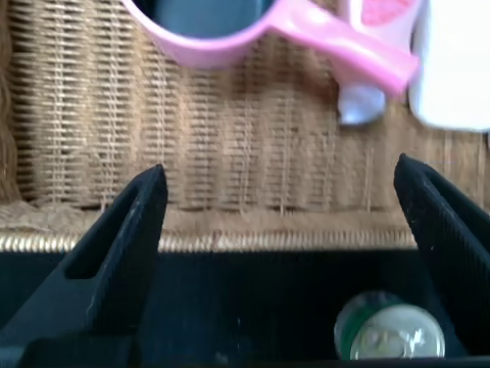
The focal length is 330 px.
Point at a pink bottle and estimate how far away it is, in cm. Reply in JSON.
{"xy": [384, 18], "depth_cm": 19.5}
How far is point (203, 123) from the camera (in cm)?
21.7
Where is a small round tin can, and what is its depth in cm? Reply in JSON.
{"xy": [386, 328], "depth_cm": 21.2}
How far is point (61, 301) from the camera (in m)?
0.069
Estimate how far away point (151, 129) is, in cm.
21.4
